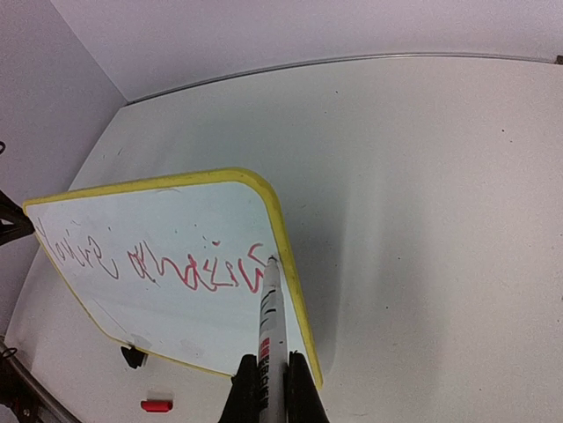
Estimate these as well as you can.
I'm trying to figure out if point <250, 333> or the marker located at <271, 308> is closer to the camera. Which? the marker located at <271, 308>
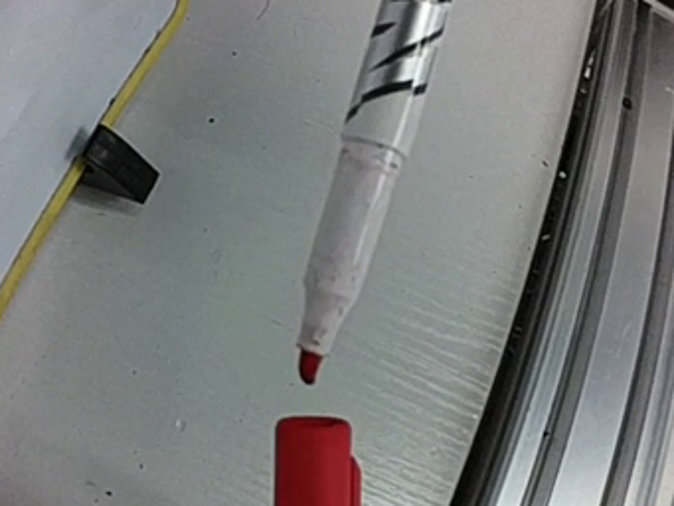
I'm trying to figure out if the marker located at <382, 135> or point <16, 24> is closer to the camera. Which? the marker located at <382, 135>
